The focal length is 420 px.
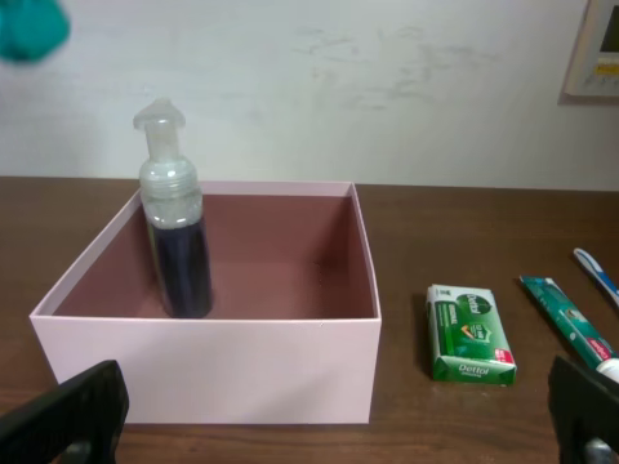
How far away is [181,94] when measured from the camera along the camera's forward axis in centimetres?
57.2

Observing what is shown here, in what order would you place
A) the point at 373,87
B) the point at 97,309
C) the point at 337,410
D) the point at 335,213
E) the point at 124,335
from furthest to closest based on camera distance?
the point at 373,87, the point at 335,213, the point at 97,309, the point at 337,410, the point at 124,335

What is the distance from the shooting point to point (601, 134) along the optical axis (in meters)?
0.575

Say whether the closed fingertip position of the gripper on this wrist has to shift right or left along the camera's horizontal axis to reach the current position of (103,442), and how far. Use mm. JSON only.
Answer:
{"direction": "left", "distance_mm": 47}

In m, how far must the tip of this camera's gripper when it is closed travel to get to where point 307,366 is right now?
0.156

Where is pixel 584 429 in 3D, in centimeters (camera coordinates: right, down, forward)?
(5.4, 3.9, 7.9)

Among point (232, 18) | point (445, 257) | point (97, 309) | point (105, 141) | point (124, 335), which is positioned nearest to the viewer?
point (124, 335)

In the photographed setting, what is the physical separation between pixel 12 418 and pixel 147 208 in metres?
0.262

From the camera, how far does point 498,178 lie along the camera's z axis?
0.617 m

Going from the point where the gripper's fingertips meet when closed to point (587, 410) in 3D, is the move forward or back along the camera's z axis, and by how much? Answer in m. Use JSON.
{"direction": "back", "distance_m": 0.017}

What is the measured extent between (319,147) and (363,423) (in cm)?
41.1

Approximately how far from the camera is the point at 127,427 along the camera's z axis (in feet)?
0.902

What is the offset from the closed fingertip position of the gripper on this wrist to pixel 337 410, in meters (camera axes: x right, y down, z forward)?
(0.014, 0.080, 0.173)

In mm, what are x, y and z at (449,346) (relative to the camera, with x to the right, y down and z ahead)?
(102, 83, 301)

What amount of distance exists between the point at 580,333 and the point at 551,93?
368 mm

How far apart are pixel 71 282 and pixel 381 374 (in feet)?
0.723

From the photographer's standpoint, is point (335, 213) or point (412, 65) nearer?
point (335, 213)

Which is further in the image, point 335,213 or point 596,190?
point 596,190

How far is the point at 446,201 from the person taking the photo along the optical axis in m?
0.579

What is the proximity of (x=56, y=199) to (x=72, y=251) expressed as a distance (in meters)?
0.158

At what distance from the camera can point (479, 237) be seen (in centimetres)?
49.3

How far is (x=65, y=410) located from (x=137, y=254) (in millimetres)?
309

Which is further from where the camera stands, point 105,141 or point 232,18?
point 105,141

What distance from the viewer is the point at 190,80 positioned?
56.2 centimetres

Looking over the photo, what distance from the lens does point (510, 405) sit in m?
0.288

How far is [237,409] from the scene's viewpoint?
0.265 m

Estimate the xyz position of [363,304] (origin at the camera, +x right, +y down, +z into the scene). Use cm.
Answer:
(3.8, 5.1, 29.4)
